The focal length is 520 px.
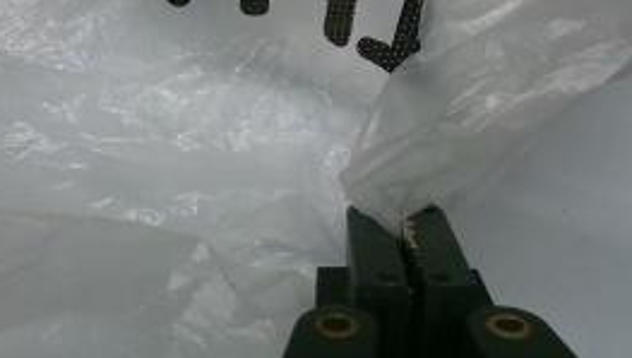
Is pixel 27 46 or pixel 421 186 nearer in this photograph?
pixel 421 186

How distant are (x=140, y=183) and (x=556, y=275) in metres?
0.101

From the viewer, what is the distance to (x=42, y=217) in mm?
114

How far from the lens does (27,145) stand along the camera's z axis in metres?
0.124

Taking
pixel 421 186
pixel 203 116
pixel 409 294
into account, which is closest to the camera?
pixel 409 294

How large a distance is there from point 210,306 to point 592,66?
90 mm

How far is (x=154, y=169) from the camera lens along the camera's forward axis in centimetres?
12.4

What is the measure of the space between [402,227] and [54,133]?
3.39 inches

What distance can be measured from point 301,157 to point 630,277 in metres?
0.084

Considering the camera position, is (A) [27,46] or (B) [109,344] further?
(A) [27,46]

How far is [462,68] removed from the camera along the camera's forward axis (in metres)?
0.106

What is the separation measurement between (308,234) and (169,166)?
3.7 centimetres

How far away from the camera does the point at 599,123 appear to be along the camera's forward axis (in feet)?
0.446

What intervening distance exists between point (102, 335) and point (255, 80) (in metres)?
0.067

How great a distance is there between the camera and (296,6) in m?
0.131

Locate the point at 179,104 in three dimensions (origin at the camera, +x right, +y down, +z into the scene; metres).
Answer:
(-0.033, -0.018, 0.130)

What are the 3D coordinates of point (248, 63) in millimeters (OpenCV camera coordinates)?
(-17, -29, 132)

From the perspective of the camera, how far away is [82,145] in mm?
125

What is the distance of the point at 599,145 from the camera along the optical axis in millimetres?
134

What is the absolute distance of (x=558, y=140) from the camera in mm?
136

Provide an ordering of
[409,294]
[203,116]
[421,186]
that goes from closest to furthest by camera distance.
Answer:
[409,294]
[421,186]
[203,116]

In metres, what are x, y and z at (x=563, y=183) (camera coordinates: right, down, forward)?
(0.064, 0.001, 0.131)

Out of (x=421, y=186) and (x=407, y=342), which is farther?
(x=421, y=186)
